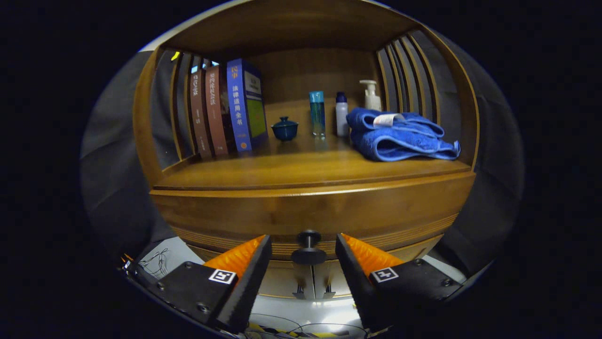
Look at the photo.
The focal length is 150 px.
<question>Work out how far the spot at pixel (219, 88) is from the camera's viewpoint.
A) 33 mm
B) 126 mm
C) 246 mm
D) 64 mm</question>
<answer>C</answer>
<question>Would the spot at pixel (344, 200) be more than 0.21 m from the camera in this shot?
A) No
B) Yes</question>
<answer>A</answer>
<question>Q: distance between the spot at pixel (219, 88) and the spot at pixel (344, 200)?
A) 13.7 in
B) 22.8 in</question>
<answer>A</answer>
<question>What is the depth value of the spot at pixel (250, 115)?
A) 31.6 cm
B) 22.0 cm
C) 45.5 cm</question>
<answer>A</answer>
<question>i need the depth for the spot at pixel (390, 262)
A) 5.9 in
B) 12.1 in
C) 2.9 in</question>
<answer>C</answer>
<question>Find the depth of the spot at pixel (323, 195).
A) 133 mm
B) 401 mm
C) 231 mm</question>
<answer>A</answer>
